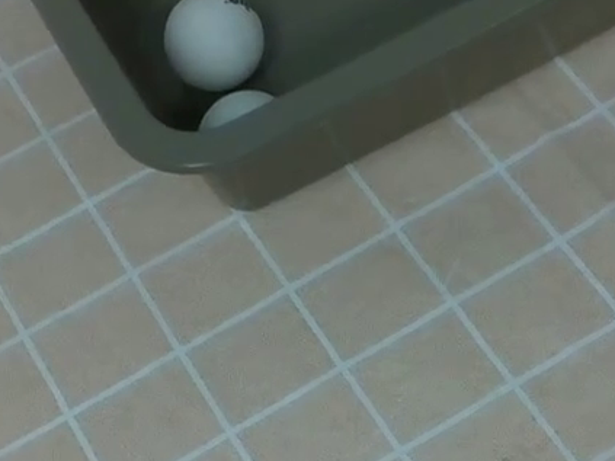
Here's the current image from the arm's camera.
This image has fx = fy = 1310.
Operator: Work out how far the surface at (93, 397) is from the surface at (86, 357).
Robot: 0.017m or so.
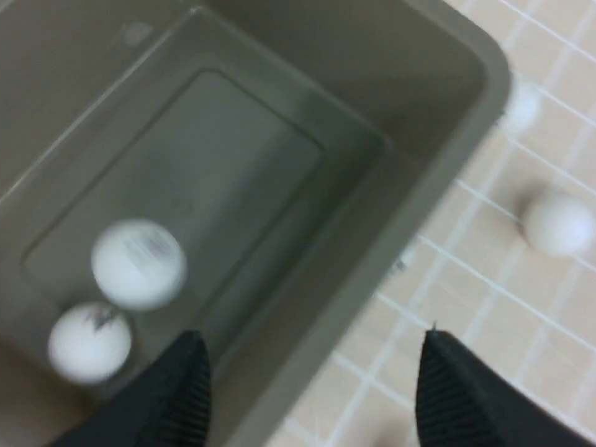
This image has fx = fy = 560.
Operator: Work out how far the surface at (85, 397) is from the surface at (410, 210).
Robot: 0.201m or so.
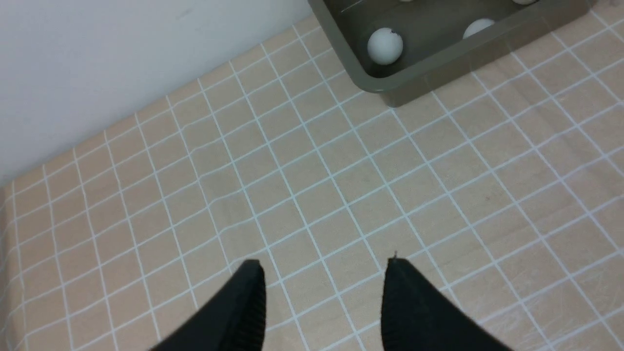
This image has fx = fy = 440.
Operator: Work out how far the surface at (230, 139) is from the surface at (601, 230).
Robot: 0.399m or so.
